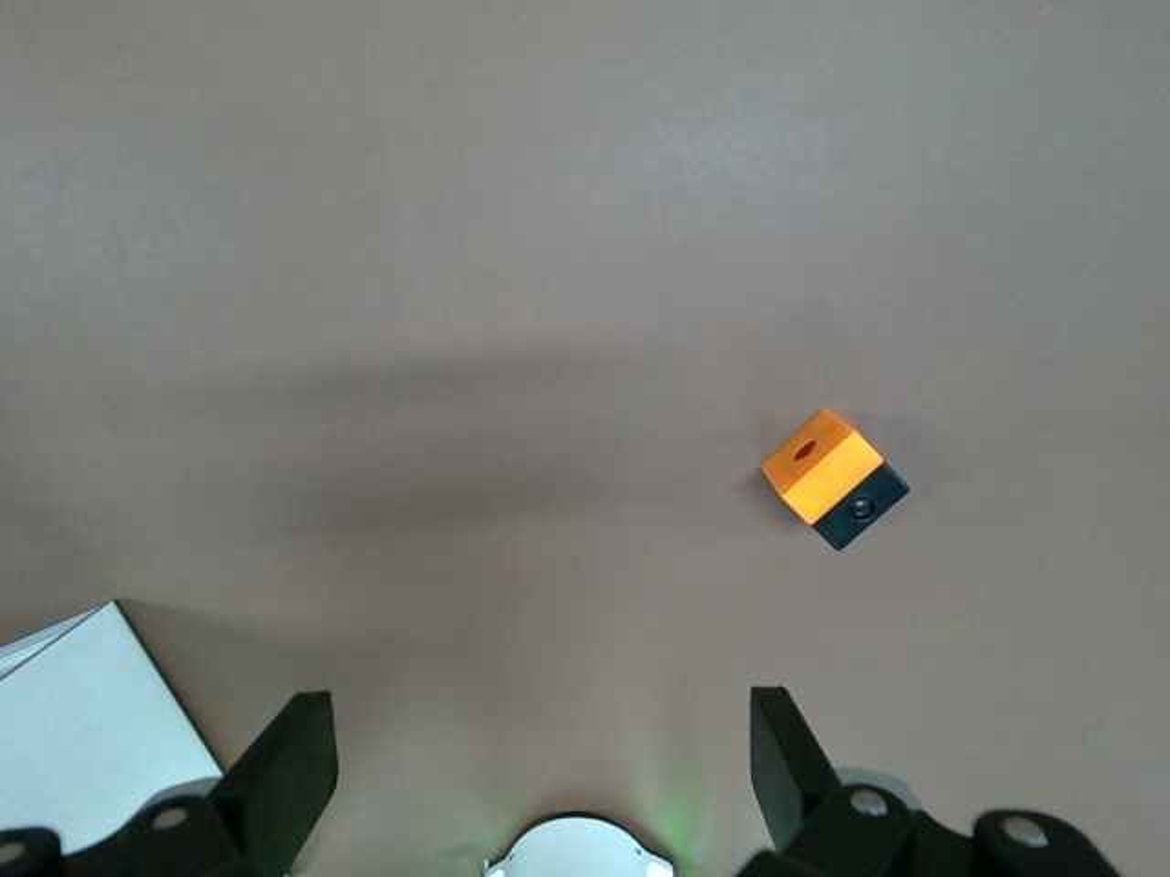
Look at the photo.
Edge to edge, the orange block spans 6.8cm.
The camera sees the orange block at a depth of 50.7cm.
